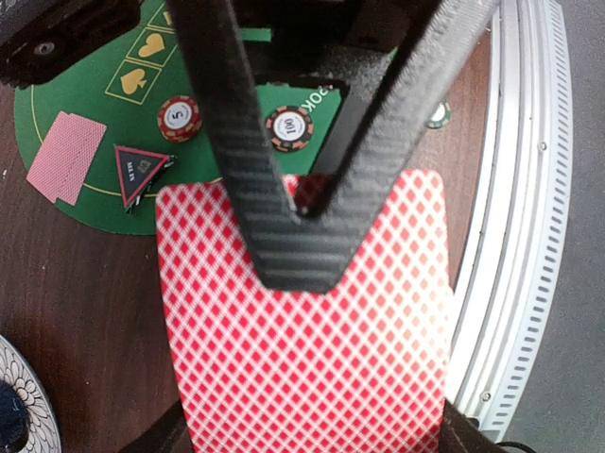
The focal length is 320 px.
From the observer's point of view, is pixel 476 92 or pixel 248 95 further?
pixel 476 92

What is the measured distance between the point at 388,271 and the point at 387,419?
36 millimetres

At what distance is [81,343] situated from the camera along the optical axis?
0.258 meters

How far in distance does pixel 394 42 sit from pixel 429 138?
202 mm

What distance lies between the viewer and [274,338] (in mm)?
64

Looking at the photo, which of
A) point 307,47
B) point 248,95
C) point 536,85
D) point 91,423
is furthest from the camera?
point 536,85

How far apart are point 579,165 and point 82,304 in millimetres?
573

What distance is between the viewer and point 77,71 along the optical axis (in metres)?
0.265

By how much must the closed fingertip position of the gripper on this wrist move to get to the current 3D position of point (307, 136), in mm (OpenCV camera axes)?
(-3, -137, 168)

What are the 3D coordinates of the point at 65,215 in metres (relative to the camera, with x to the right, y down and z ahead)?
(-0.253, -0.021, 0.262)

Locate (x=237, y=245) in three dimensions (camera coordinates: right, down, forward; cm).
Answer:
(-1.5, 0.2, 6.3)

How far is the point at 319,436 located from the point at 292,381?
0.055 feet

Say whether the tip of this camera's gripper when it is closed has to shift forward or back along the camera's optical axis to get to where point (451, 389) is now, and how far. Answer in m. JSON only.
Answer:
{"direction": "forward", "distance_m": 0.175}

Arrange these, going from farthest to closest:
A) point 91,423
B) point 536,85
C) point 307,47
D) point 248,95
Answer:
point 536,85 > point 91,423 > point 307,47 > point 248,95

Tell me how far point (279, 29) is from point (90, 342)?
0.324 meters

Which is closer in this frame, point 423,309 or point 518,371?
point 423,309

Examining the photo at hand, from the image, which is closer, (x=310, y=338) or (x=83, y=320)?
(x=310, y=338)

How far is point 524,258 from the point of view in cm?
27.4

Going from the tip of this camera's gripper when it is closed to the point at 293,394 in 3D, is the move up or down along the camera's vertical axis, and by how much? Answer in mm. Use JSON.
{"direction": "up", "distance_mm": 18}

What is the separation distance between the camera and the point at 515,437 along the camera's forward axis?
0.266 meters

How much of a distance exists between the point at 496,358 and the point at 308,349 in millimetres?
297

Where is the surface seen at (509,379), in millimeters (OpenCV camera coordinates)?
(210, 153, 269)

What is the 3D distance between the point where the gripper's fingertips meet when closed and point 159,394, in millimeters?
246

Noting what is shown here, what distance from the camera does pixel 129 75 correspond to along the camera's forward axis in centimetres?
26.7

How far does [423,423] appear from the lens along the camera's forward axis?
65mm

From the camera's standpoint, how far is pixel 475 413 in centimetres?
26.5

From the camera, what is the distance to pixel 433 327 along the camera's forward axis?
2.51 inches
